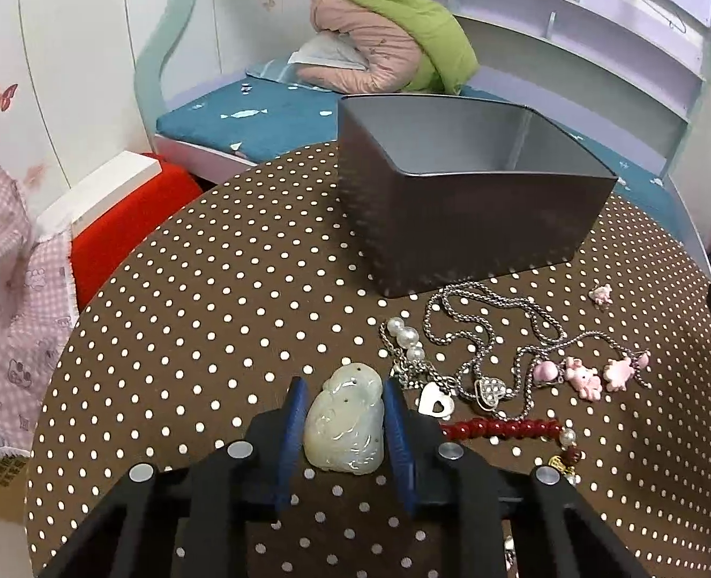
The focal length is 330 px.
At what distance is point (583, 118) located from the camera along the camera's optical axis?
1.10m

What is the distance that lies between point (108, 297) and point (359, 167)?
0.16 m

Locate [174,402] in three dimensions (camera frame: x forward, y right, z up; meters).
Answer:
(0.120, -0.077, -0.048)

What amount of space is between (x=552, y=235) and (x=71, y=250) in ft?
3.53

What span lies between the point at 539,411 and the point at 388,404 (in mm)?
78

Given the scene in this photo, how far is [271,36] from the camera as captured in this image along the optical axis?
1237mm

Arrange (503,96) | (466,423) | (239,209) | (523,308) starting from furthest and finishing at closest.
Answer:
(503,96), (239,209), (523,308), (466,423)

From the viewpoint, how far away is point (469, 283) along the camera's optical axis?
166 mm

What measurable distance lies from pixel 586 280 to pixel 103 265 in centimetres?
113.0

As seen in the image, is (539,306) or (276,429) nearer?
(276,429)

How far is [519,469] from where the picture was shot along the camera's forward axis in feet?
0.35

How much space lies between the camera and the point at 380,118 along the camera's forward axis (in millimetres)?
176

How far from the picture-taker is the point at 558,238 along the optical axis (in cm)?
16.1

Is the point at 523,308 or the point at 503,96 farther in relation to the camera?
the point at 503,96

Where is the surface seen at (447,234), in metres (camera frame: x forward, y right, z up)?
(0.134, 0.039, 0.023)

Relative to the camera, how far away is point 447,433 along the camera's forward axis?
0.374ft

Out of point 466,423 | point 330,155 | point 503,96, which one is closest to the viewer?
point 466,423

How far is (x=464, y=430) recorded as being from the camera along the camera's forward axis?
11.3 cm

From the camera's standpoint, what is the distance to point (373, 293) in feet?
0.53

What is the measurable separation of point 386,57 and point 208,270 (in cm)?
115.8

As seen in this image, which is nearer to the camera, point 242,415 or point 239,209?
point 242,415

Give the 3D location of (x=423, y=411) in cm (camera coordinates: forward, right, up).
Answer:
(12.2, 2.7, -4.8)

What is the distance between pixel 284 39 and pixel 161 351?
177.6 centimetres
